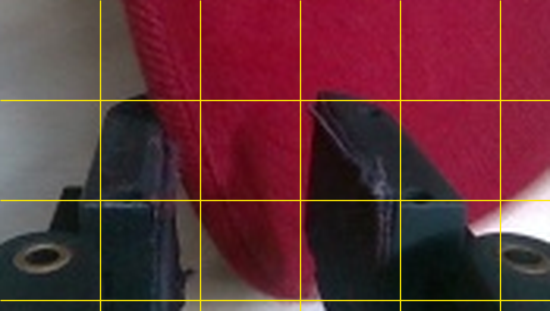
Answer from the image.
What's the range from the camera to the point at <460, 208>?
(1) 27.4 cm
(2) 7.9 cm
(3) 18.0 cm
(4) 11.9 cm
2
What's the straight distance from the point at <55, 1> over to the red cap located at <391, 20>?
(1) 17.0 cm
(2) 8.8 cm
2
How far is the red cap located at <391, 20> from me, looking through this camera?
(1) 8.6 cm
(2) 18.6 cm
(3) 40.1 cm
2
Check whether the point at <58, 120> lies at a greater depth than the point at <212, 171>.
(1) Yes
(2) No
1
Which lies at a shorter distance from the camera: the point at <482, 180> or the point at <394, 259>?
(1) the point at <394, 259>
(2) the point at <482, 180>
1
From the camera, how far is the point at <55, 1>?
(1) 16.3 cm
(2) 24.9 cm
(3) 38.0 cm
1
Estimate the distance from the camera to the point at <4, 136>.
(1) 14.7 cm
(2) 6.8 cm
1
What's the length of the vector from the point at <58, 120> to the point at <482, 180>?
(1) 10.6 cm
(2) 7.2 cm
1
